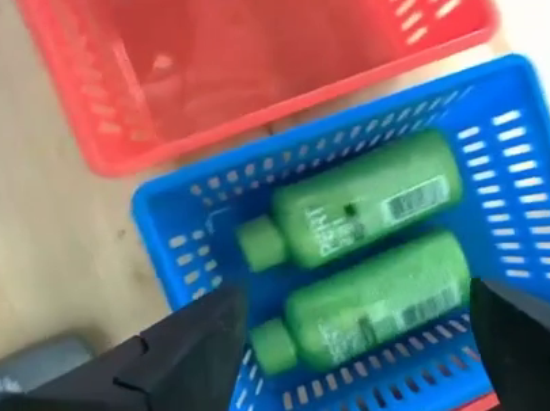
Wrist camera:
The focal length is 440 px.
Q: Work out how far left or right the blue basket at (546, 243) is from the claw.
A: Close to 8.2cm right.
Q: Guess how far the blue basket at (546, 243) is from the lens.
A: Somewhere near 18.7cm.
